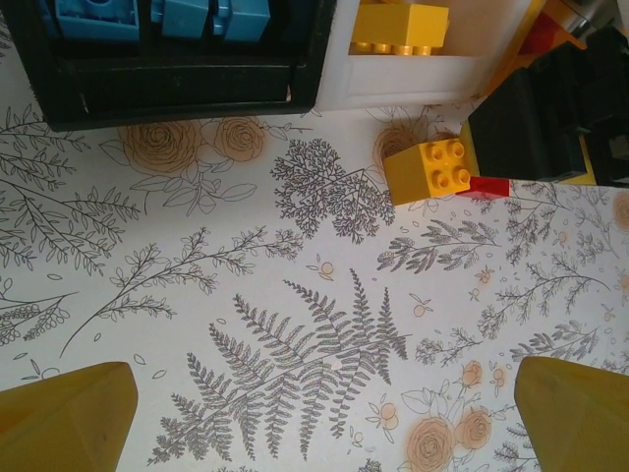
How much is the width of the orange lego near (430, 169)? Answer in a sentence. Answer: A grasp on the orange lego near (430, 169) requires a jaw opening of about 3.1 cm.
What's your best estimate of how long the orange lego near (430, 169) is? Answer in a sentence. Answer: Measured along its longest side, the orange lego near (430, 169) is about 5.0 cm.
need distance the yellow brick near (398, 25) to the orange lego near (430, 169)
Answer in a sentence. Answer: The segment joining the yellow brick near (398, 25) and the orange lego near (430, 169) has a length of 7.9 cm.
